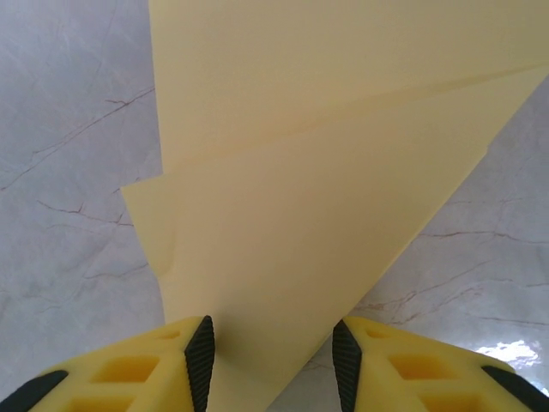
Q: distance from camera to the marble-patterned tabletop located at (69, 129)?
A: Its depth is about 11.5 cm.
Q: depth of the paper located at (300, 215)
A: Looks like 10.1 cm.
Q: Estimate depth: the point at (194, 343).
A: Estimated at 7.4 cm.
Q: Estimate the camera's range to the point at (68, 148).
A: Somewhere near 11.5 cm.
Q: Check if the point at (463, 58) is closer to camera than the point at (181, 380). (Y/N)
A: N
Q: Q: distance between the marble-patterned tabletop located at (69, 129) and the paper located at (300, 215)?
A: Around 8.5 cm, point to point.
